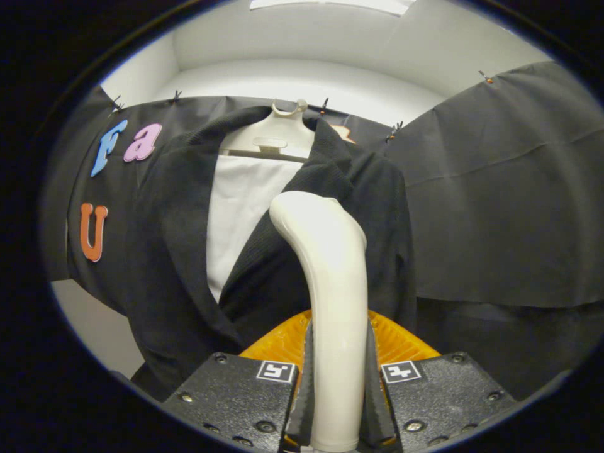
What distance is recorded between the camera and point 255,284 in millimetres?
191

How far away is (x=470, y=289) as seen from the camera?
307mm

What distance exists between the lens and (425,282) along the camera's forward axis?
1.428 ft

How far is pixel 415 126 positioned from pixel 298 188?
71.1cm

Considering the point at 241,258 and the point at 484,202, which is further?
the point at 484,202

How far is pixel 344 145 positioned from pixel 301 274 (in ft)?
0.659

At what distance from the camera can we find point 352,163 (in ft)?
0.806

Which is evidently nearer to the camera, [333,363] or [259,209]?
[333,363]

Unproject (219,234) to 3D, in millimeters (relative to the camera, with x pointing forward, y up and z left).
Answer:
(211, -9, 93)

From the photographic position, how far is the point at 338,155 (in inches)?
9.23

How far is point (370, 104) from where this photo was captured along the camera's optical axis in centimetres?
81.3

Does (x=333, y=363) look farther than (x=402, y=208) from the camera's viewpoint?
No

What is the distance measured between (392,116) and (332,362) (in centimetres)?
114.5

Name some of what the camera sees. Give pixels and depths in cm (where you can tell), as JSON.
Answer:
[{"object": "white shirt", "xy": [241, 207], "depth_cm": 21.9}, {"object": "garment steamer", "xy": [329, 263]}, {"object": "black jacket", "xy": [174, 252], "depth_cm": 17.2}, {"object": "white hanger", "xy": [279, 132]}]

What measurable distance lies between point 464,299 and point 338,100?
1.037 metres

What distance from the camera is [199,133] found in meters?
0.213

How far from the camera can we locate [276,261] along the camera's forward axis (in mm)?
196

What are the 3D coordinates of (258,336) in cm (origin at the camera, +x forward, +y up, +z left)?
(17.8, -12.9, 5.2)
